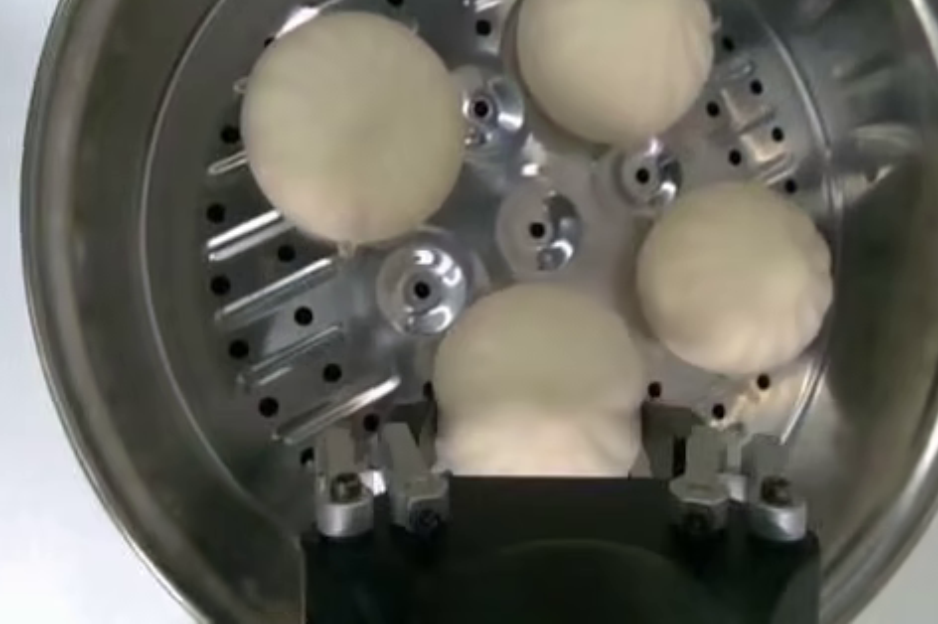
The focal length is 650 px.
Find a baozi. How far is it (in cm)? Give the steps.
Pixel: (354, 126)
Opposite edges: (317, 19), (390, 238)
Size in the image = sqrt((390 - 317)^2 + (238 - 19)^2) = 231 px
Real size ≈ 7.4 cm
Depth = focal length * real size / size in the image = 650 * 7.4 / 231 = 20.8 cm
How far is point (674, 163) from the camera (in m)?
0.268
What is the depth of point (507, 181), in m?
0.254
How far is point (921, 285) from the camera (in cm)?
22.7
